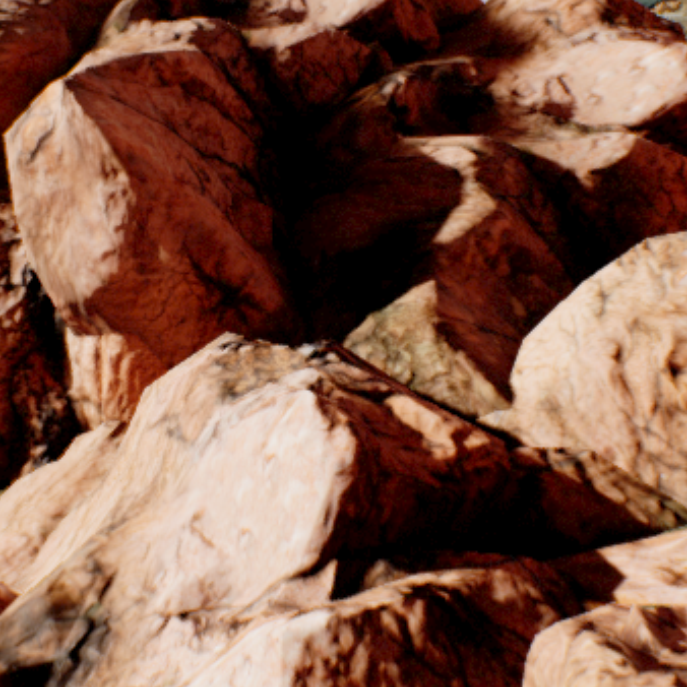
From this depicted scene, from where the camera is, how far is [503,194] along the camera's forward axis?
2687 cm

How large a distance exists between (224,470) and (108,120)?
14.4 meters

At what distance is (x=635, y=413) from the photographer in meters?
15.1

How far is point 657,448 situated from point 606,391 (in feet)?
4.67

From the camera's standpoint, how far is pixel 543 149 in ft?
95.7

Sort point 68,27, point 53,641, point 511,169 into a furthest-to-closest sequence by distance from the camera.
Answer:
point 68,27, point 511,169, point 53,641

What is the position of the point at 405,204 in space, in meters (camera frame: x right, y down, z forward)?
(2.33, -5.70, 26.36)

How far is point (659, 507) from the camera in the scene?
14264mm

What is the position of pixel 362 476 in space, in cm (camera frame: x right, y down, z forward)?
(21, 208, 1113)

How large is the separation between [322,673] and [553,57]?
110 ft

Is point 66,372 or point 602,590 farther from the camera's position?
point 66,372

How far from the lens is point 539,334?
17.8m

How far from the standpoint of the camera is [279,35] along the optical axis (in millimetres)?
32750

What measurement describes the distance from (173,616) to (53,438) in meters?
17.6

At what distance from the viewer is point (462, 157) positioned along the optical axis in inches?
1092

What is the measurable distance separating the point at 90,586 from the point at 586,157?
25163 mm

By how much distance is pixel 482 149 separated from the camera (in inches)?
1107

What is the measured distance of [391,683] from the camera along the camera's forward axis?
29.3ft

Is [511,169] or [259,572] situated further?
[511,169]

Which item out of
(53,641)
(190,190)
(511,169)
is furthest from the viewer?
(511,169)

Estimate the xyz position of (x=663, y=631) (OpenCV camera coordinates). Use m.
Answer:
(1.78, 1.61, 4.40)

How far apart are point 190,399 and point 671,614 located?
12.1m

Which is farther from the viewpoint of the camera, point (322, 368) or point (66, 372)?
point (66, 372)
